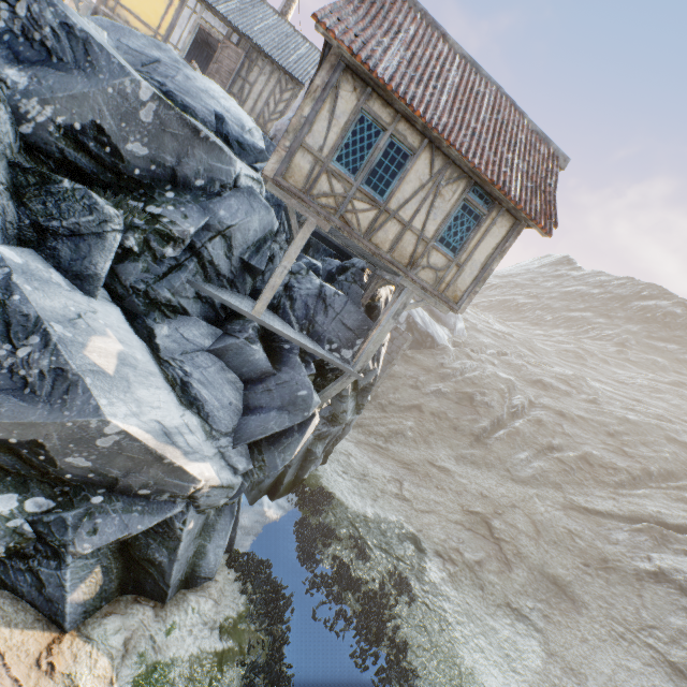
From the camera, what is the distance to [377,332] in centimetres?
988

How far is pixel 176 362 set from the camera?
8.22 metres

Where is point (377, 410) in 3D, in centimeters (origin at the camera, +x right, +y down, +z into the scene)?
(262, 521, 2666)

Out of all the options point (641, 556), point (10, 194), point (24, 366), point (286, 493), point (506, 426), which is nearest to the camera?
point (24, 366)

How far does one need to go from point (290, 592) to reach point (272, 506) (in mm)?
3489

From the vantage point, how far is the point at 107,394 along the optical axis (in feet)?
18.7

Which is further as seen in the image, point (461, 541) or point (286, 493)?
point (461, 541)

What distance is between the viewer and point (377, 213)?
8602mm

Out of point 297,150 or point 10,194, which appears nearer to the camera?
point 10,194

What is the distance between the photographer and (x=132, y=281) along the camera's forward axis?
301 inches

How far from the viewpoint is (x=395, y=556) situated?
14.4 meters

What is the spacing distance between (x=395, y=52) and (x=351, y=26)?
48.0 inches

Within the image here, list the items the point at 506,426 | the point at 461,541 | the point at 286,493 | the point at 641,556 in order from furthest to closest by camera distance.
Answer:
the point at 506,426
the point at 641,556
the point at 461,541
the point at 286,493

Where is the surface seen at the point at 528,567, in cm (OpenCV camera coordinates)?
(899, 1086, 1667)

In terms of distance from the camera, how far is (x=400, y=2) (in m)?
8.89

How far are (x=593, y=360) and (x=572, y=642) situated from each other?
5943 centimetres

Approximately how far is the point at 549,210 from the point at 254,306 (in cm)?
848

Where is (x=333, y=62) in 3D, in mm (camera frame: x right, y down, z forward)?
(-222, -6113, 7480)

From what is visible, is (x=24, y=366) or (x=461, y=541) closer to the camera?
(x=24, y=366)

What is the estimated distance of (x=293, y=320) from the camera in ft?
34.2

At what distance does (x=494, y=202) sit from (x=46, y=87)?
9360mm

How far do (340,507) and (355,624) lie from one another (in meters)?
5.35

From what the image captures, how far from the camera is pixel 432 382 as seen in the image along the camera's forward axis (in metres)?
31.6
